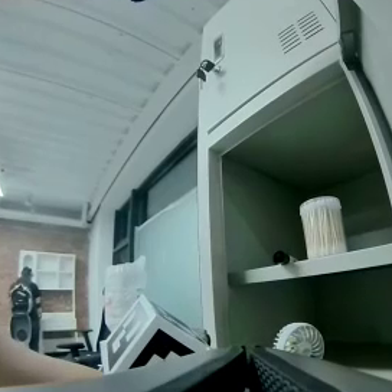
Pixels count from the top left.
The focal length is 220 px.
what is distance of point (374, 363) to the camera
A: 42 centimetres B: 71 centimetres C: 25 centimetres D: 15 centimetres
C
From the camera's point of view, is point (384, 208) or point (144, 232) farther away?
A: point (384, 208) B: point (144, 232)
B
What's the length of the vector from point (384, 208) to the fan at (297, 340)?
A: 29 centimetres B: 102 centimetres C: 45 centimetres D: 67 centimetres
C
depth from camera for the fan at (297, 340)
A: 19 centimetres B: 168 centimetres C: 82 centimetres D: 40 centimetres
A
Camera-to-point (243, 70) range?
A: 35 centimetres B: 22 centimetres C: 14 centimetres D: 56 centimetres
A
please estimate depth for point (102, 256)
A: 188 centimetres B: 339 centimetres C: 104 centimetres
B
